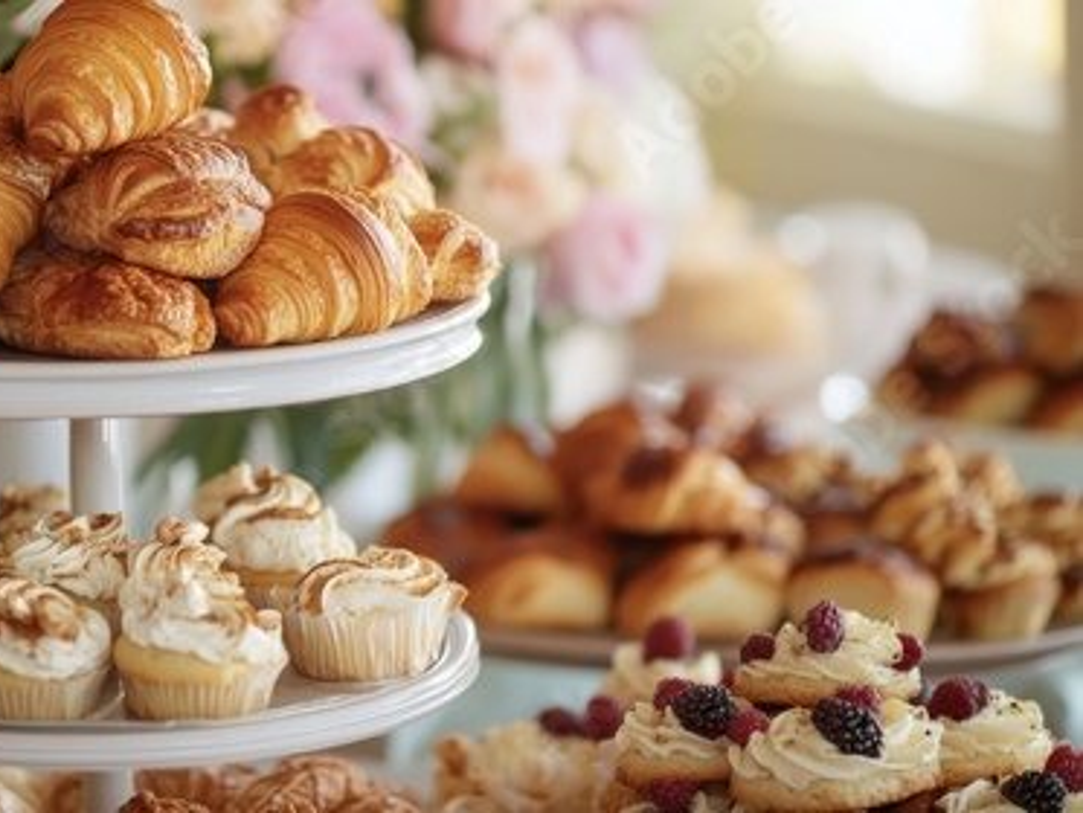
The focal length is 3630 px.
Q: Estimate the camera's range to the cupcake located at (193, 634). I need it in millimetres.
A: About 1409 millimetres.
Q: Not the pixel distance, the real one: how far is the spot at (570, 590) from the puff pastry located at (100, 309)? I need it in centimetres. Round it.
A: About 69 centimetres.
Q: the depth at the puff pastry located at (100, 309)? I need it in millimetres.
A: About 1388 millimetres.
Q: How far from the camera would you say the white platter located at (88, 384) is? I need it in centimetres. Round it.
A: About 137 centimetres.
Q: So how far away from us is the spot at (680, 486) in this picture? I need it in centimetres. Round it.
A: About 204 centimetres.
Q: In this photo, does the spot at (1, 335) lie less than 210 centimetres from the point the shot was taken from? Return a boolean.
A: True
